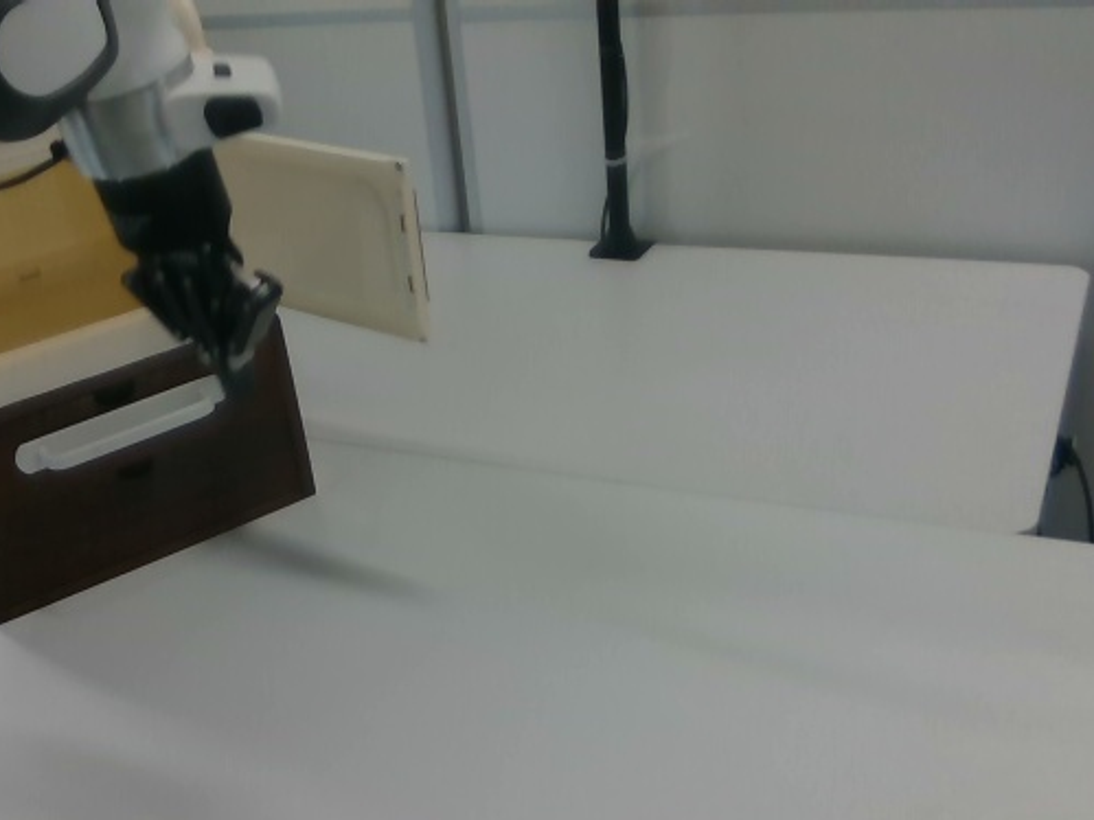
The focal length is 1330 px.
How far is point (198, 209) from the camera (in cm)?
80.5
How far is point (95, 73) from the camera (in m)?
0.710
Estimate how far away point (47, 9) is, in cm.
66.6
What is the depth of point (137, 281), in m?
0.889
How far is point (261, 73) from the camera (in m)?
0.783
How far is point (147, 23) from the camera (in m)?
0.740
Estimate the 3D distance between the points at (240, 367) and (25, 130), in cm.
24.1
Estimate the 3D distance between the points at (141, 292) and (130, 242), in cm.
8.0
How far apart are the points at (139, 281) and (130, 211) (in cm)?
9.6
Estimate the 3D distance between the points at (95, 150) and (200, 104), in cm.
6.6
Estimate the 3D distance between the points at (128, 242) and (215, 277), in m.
0.057
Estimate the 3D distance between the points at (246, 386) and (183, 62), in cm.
22.1
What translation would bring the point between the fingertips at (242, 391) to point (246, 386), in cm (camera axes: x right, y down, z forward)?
0.6, -0.1, -1.9
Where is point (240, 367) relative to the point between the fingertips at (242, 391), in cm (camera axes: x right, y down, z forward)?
0.2, -1.3, -2.8
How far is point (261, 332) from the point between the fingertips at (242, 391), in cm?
6.0
